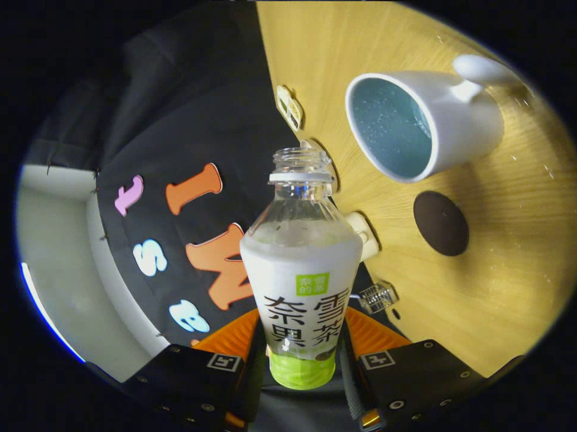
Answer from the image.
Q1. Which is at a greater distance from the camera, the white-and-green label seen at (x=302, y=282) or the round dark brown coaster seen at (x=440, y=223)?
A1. The round dark brown coaster.

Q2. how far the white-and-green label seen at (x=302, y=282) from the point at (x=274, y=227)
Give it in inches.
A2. 1.2 inches.

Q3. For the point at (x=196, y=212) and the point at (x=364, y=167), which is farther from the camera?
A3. The point at (x=196, y=212).

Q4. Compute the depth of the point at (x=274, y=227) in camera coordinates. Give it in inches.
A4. 3.4 inches.

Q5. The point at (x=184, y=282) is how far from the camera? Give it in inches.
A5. 29.6 inches.

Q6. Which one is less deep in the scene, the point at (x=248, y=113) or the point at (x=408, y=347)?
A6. The point at (x=408, y=347).

